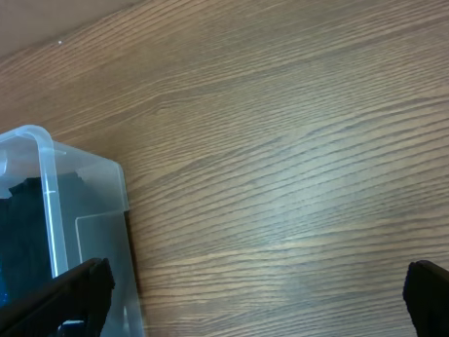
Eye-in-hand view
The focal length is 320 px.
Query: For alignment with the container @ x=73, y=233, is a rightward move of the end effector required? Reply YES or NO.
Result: NO
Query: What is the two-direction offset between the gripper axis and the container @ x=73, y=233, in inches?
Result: Move the gripper 7.3 in left and 4.9 in down.
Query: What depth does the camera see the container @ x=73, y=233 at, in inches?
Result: Looks like 12.3 in.
